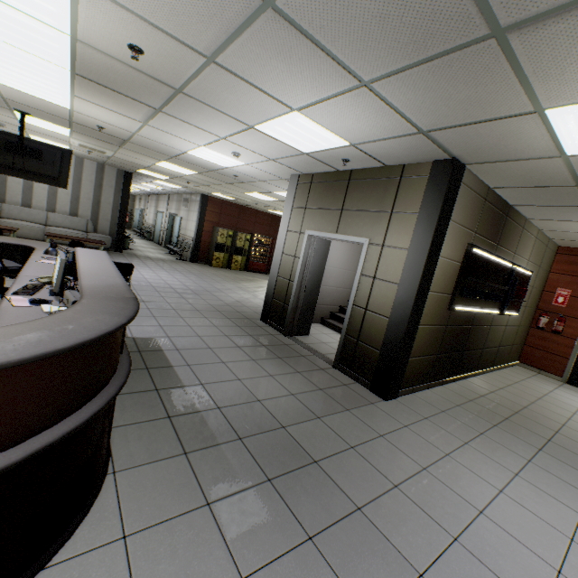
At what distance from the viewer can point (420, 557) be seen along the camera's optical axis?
191cm

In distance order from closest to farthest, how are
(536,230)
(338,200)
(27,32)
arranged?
(27,32) → (338,200) → (536,230)

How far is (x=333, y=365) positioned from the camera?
4.80 m

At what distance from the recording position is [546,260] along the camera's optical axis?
7.16 meters

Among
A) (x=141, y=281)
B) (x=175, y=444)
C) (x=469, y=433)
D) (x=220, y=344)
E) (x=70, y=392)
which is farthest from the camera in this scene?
(x=141, y=281)

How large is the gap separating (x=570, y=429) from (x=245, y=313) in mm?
6147

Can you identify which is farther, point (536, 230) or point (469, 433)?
point (536, 230)

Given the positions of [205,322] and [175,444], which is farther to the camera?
[205,322]

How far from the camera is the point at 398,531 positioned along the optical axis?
2.07 meters

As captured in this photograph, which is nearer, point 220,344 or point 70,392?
point 70,392

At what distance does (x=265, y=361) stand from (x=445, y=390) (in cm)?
312

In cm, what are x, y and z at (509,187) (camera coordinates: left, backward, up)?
(-318, -416, 146)

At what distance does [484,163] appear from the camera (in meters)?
3.54

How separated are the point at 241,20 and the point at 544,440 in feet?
19.1

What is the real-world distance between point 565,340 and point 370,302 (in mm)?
6368

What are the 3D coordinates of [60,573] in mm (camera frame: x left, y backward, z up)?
(1131, -1428, -1403)

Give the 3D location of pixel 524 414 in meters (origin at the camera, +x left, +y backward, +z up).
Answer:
(-3.80, -4.67, -2.02)

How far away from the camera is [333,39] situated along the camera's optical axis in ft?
6.73

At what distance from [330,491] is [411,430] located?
1611mm

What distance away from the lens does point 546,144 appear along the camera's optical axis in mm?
2807

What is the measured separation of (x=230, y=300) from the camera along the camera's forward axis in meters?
8.00

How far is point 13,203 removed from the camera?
9.97 metres

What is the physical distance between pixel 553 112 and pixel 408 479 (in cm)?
331
